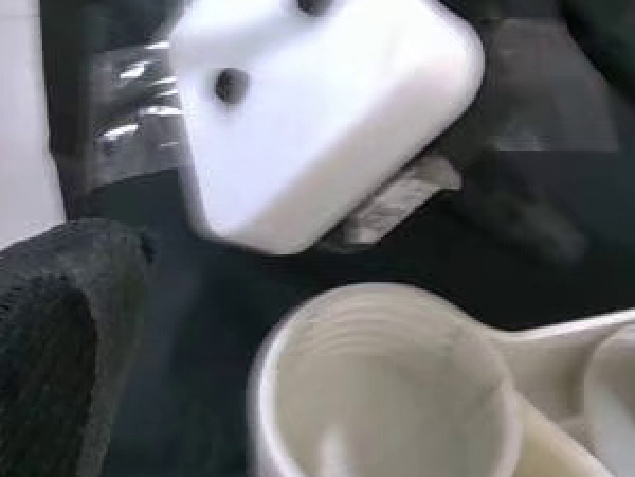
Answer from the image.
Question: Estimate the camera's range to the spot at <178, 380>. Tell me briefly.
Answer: Depth: 23.7 centimetres.

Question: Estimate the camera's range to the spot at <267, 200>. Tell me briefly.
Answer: Depth: 14.5 centimetres.

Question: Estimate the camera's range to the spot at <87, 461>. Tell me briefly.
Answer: Depth: 8.6 centimetres.

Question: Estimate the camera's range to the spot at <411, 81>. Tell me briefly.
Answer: Depth: 12.8 centimetres.

